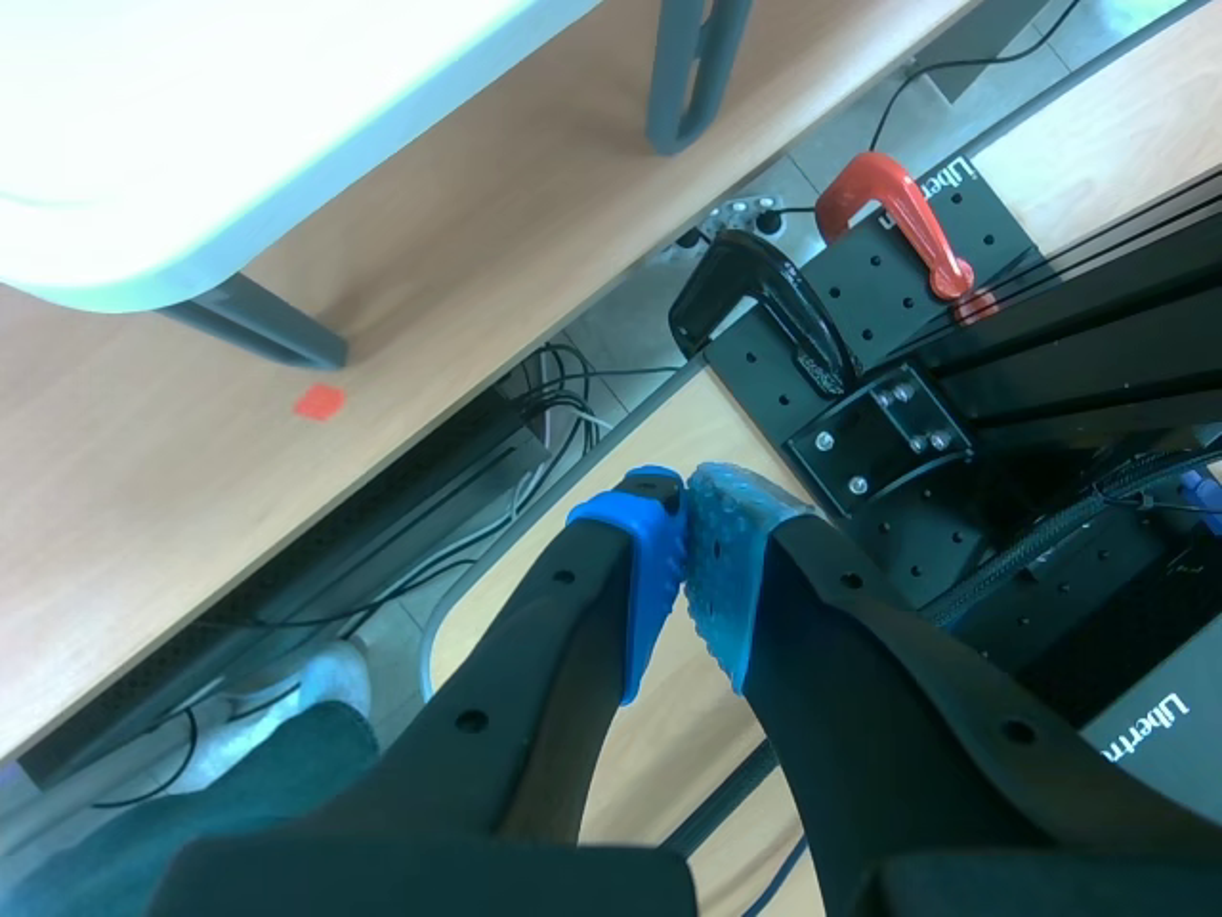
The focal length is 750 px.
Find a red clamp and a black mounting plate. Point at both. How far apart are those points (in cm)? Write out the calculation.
Red clamp: pixel (896, 209), depth: about 41.1 cm
Black mounting plate: pixel (869, 409), depth: about 39.9 cm
Difference in the image plane: about 11.3 cm
Depth difference = 41.1 - 39.9 = 1.2 cm
Total distance = sqrt(difference in the image plane^2 + depth difference^2) = sqrt(11.3^2 + 1.2^2) = 11.4 cm
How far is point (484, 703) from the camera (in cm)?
7.1
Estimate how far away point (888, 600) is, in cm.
8.6
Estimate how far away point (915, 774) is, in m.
0.072
